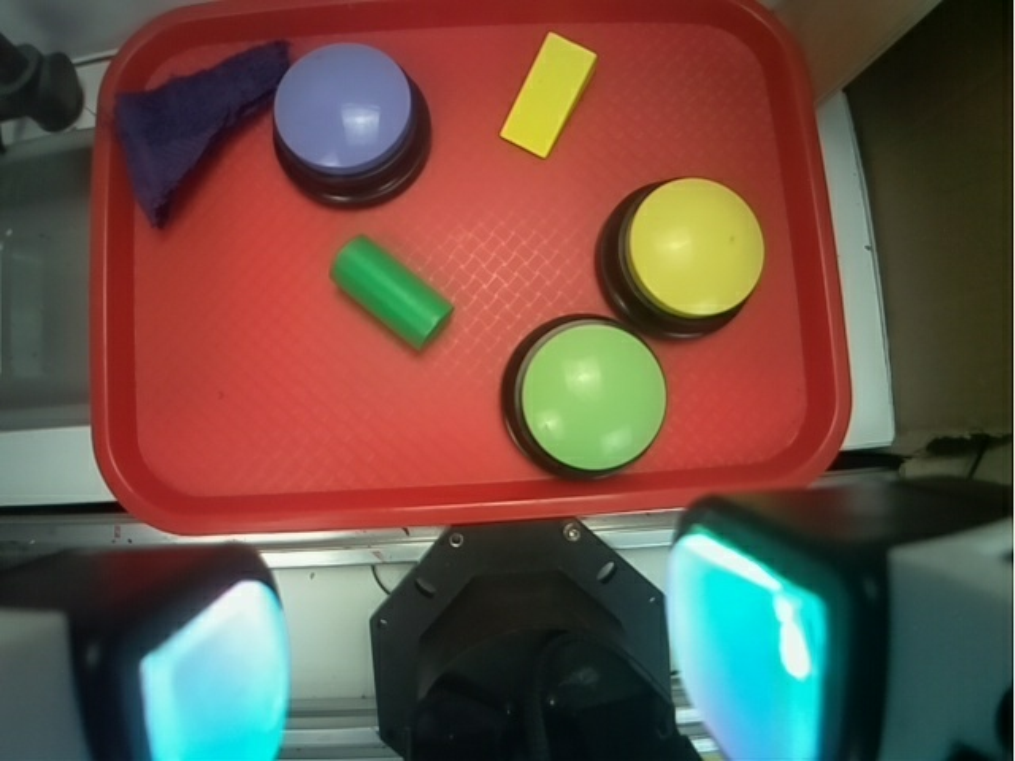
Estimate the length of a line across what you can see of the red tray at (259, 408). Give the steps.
Actual size ≈ 41.1 cm
Edge pixels: (92, 272), (831, 243)
Apparent size = √((831 − 92)² + (272 − 243)²) = 740 px
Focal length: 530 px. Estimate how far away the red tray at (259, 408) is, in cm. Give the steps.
Depth = focal length × actual size / apparent size = 530 × 41.1 / 740 = 29.4 cm
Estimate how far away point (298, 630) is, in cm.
28.3
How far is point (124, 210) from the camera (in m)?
0.28
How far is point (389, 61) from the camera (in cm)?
27.0
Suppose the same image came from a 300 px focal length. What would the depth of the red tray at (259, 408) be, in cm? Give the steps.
Depth = focal length × actual size / apparent size = 300 × 41.1 / 740 = 16.7 cm
